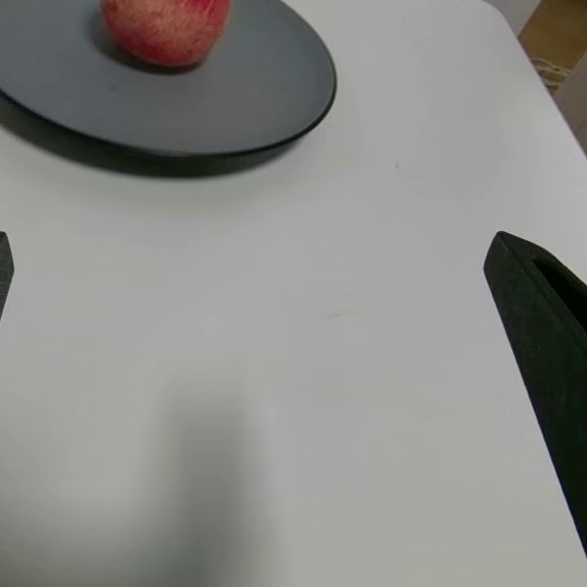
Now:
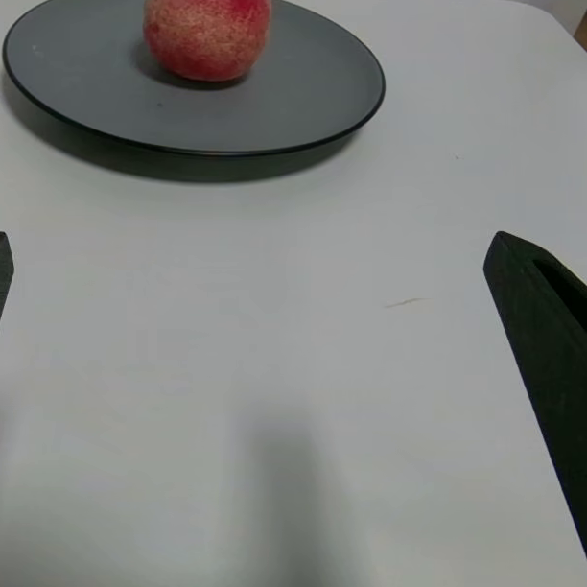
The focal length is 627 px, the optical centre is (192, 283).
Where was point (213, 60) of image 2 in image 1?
[170, 47]
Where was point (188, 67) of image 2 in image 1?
[145, 51]
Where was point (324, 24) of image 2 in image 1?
[284, 11]
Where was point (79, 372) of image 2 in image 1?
[22, 376]
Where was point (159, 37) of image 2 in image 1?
[117, 18]
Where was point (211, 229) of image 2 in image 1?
[158, 229]
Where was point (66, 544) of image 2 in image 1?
[6, 549]
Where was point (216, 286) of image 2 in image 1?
[159, 290]
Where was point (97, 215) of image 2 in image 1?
[45, 207]
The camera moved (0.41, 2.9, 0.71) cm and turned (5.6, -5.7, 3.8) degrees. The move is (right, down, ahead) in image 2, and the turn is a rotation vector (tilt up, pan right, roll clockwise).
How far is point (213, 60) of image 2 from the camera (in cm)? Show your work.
In image 1: (170, 47)
Lens distortion: small
With the camera's turn undone = (170, 47) rotated by (-5.6, 5.7, -3.8) degrees = (219, 114)
Disparity in y = 114 - 60 = 54 px
Pixels from centre = 114 - 283 = -169 px
Depth = (focal length * move down - pixels from centre * move ahead) / disparity = (627 * 2.9 - (-169) * 0.71) / 54 = (1818.3 - (-119.99)) / 54 = 1938.29 / 54 = 35.9 cm
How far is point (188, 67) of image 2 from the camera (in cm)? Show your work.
In image 1: (145, 51)
Lens distortion: small
With the camera's turn undone = (145, 51) rotated by (-5.6, 5.7, -3.8) degrees = (195, 121)
Disparity in y = 121 - 67 = 54 px
Pixels from centre = 121 - 283 = -162 px
Depth = (focal length * move down - pixels from centre * move ahead) / disparity = (627 * 2.9 - (-162) * 0.71) / 54 = (1818.3 - (-115.02)) / 54 = 1933.32 / 54 = 35.8 cm
